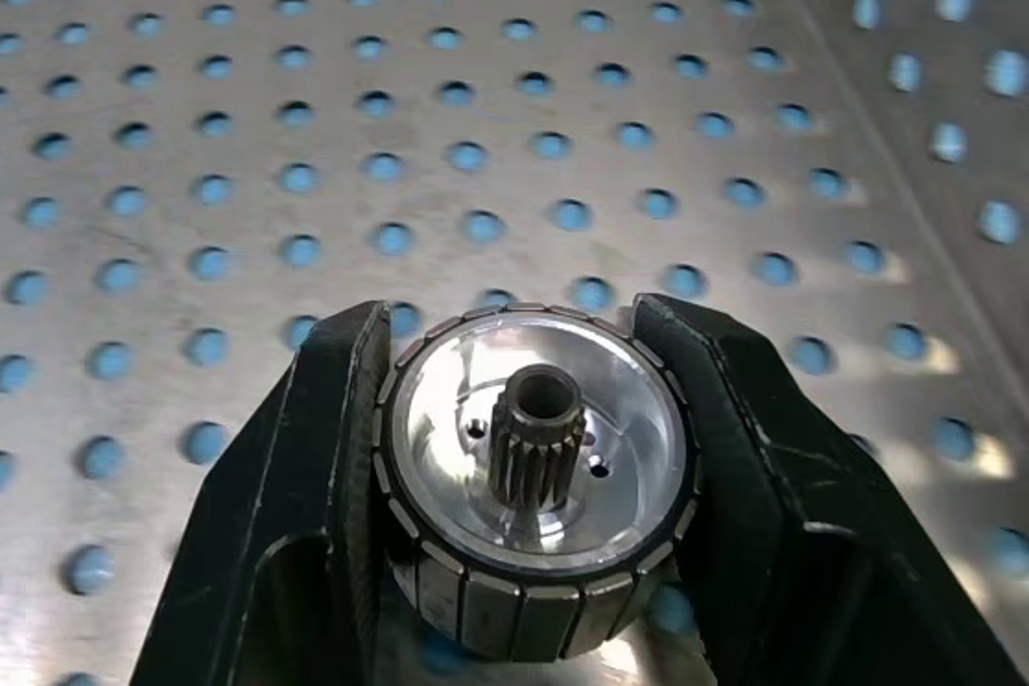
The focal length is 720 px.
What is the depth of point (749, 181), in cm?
13.1
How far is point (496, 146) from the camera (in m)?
0.14
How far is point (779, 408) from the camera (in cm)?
6.9
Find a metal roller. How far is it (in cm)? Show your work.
Position in the image: (537, 471)
Edges: (507, 307), (570, 655)
Apparent size = √((570 − 507)² + (655 − 307)²) = 354 px
True size ≈ 4.0 cm
Depth = focal length × true size / apparent size = 720 × 4.0 / 354 = 8.1 cm
